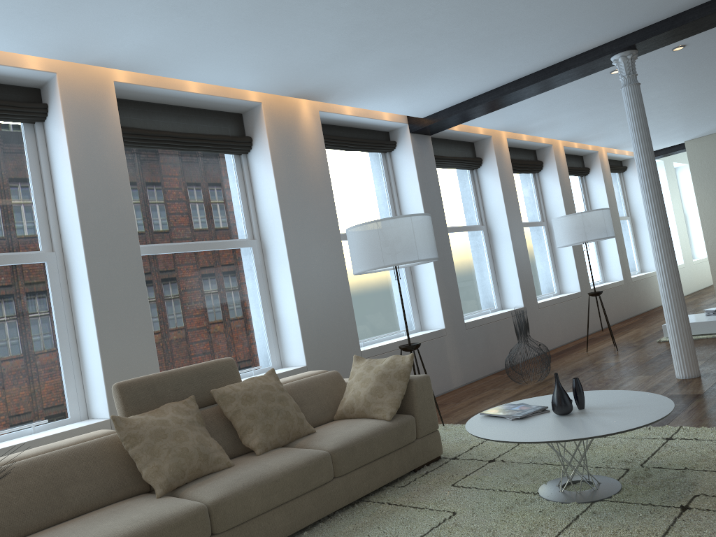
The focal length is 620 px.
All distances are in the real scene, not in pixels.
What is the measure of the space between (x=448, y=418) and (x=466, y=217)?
351 cm

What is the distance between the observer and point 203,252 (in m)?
5.15

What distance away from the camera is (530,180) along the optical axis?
32.0 ft

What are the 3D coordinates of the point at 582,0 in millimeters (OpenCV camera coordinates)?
(1610, -1926, 4454)

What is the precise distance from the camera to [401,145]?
706cm

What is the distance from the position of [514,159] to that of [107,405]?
6.96 m

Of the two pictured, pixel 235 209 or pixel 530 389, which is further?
pixel 530 389

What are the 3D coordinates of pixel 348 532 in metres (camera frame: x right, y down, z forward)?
(-0.05, 1.33, 3.12)

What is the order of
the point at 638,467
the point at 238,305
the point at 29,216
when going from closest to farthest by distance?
the point at 638,467
the point at 29,216
the point at 238,305

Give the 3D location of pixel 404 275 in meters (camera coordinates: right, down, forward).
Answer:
(0.53, 0.08, 7.02)

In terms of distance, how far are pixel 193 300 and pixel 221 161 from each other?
1.29 metres

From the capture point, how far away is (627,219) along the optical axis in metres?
12.5

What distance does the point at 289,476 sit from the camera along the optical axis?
318cm

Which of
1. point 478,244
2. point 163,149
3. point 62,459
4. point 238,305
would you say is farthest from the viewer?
point 478,244

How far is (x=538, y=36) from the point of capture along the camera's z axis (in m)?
5.00

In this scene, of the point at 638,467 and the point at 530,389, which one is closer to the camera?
the point at 638,467

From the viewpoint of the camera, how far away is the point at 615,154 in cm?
1166

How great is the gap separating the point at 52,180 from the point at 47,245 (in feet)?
1.51

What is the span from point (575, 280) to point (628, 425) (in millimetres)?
7214

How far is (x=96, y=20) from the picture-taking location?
356 cm

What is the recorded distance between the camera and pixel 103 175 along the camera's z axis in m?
4.27

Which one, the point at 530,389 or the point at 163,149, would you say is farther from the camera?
the point at 530,389

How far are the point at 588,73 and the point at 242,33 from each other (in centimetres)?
351
